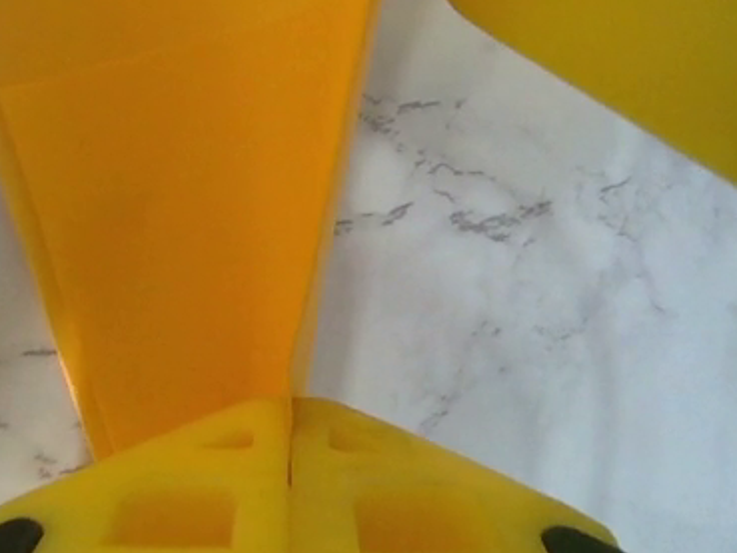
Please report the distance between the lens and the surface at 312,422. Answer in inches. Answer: 3.3 inches
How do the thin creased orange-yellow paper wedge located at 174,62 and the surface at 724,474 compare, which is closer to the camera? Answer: the thin creased orange-yellow paper wedge located at 174,62
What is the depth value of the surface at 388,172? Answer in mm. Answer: 119 millimetres
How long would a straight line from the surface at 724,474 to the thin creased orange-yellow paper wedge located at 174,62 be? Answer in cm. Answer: 17.7 centimetres
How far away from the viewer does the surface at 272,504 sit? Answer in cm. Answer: 6.8 centimetres
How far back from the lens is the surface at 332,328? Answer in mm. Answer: 111 millimetres
